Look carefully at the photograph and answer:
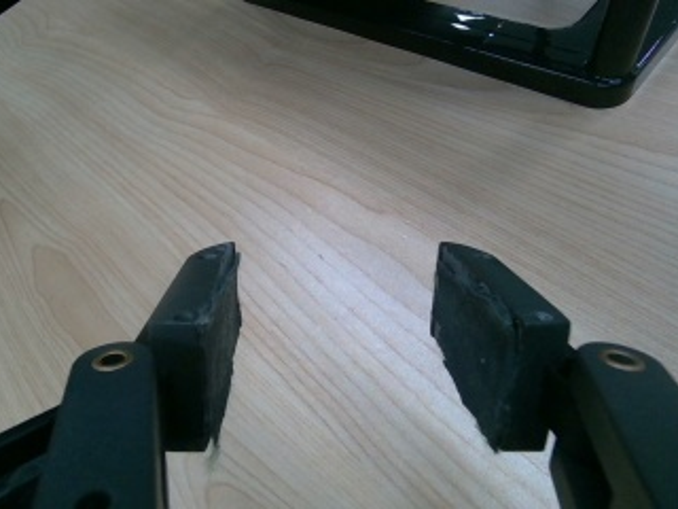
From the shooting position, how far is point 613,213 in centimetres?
19.0

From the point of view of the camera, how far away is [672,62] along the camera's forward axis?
22.4 centimetres

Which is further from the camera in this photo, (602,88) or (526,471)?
(602,88)

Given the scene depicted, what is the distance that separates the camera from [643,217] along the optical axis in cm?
18.7

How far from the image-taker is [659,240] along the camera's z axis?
0.593ft

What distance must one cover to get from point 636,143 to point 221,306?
0.656 ft

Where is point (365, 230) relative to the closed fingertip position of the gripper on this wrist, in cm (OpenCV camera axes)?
(1.2, -1.9, 9.5)

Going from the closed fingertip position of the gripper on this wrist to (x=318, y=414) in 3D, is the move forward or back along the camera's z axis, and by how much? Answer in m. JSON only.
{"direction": "forward", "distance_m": 0.057}

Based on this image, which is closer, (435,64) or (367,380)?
(367,380)

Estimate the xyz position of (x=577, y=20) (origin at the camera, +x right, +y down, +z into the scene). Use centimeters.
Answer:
(11.5, -11.4, 23.3)

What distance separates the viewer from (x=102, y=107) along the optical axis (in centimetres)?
30.3

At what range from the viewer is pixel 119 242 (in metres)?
0.23

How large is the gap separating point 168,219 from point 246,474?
13.4cm

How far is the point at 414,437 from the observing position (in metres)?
0.16

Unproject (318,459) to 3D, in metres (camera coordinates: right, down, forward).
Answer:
(-0.007, 0.072, 0.162)

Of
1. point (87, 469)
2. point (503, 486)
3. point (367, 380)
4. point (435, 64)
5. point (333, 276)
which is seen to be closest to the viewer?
point (87, 469)

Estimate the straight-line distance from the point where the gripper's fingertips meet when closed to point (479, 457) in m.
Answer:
0.09

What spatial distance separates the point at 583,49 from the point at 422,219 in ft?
0.36

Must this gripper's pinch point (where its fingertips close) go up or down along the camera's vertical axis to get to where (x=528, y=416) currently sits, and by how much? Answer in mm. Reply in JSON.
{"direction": "down", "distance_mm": 18}

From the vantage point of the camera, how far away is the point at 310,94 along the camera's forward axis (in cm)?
26.4

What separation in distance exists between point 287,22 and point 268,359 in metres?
0.23

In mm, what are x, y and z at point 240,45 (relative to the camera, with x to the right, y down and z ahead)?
(-67, -141, 306)

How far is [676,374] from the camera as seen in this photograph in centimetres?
15.6

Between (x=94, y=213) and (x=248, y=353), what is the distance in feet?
0.45

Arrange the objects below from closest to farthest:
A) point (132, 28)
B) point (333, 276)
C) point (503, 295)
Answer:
point (503, 295), point (333, 276), point (132, 28)

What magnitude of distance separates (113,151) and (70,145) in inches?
1.54

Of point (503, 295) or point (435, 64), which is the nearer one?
point (503, 295)
